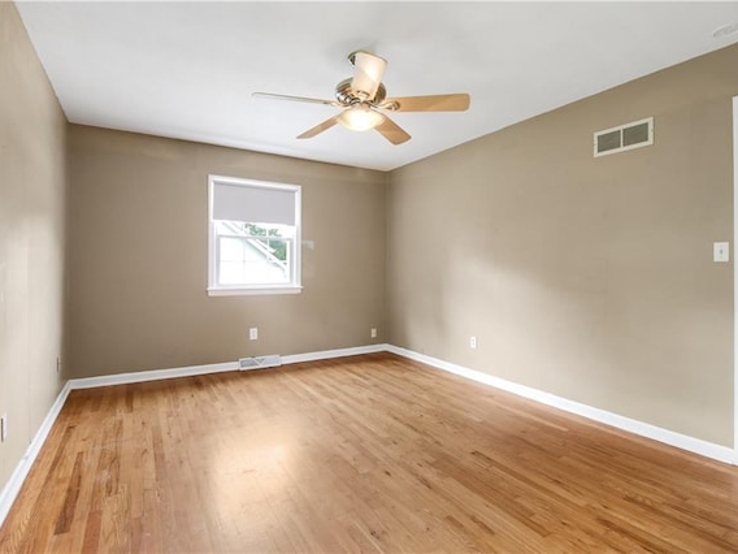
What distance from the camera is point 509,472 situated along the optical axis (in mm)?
2234

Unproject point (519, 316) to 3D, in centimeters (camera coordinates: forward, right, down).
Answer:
(365, 140, 37)

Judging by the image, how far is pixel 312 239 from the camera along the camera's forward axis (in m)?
4.94

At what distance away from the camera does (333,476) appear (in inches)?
84.7

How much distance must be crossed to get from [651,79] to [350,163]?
127 inches

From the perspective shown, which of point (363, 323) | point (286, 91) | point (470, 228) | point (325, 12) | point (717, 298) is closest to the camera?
point (325, 12)

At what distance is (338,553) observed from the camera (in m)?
1.57

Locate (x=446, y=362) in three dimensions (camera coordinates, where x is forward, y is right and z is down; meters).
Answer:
(4.50, 0.89, 0.98)

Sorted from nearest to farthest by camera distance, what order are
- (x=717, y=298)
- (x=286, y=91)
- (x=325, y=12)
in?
(x=325, y=12) < (x=717, y=298) < (x=286, y=91)

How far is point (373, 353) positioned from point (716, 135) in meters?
4.04

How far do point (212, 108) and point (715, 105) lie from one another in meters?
3.62

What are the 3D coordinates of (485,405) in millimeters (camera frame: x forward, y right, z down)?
(3334, 991, 1095)

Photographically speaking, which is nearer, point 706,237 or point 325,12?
point 325,12

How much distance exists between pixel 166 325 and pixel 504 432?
3420 mm

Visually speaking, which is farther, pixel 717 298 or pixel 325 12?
pixel 717 298

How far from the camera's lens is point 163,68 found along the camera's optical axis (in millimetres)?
2620

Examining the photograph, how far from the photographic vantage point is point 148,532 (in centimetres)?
167

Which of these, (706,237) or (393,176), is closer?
(706,237)

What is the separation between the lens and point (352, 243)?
526cm

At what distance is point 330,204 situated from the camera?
507cm

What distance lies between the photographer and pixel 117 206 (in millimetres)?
3819

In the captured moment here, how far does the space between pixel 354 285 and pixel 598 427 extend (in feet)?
10.5

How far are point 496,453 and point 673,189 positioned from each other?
2.10 m
